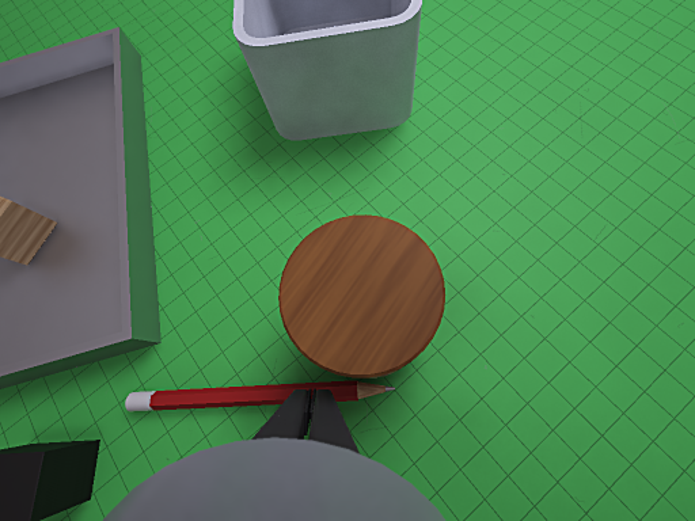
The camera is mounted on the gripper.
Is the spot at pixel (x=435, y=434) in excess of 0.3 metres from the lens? No.
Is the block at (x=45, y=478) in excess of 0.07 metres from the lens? Yes.
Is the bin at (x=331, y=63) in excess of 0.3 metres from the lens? No.
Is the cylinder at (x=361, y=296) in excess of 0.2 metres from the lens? No.
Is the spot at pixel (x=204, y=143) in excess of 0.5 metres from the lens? No.
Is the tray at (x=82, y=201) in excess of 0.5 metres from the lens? No.
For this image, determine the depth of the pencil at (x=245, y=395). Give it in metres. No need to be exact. 0.16 metres.
